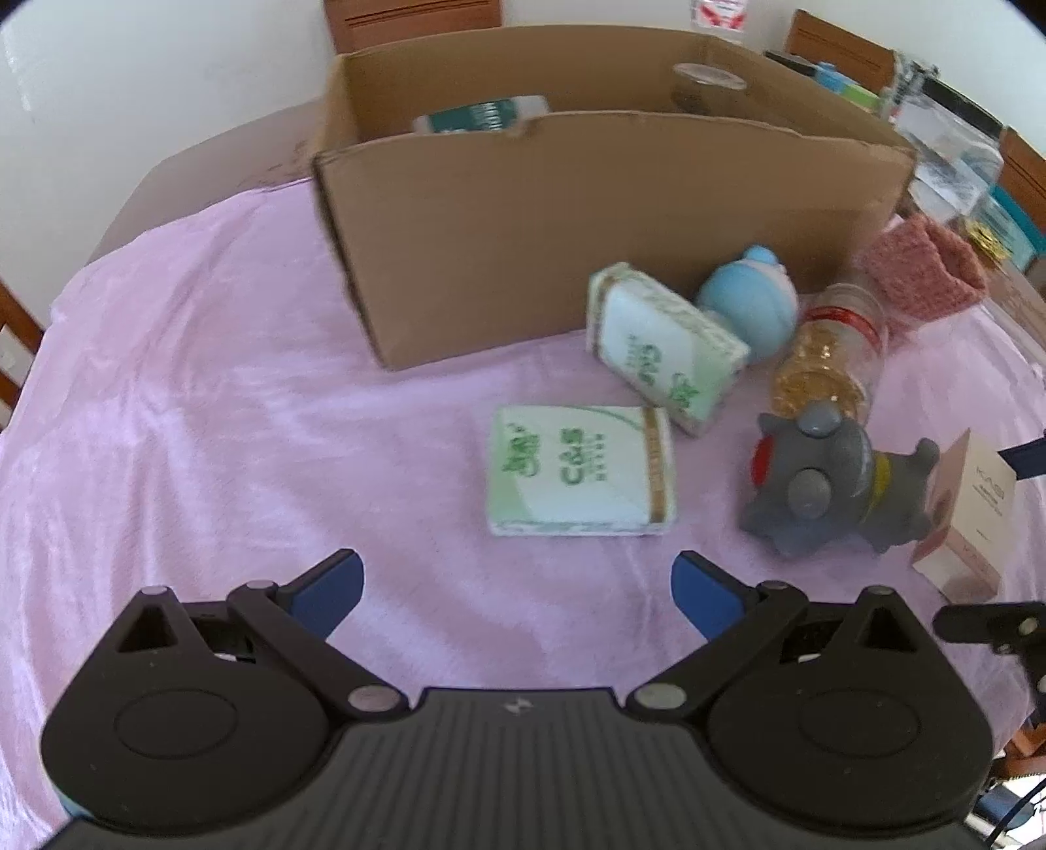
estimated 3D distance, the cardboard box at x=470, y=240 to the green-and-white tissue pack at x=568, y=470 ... 0.086 m.
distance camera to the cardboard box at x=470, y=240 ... 0.160 m.
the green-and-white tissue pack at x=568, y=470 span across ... 0.062 m.
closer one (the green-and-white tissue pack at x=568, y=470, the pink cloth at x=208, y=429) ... The green-and-white tissue pack.
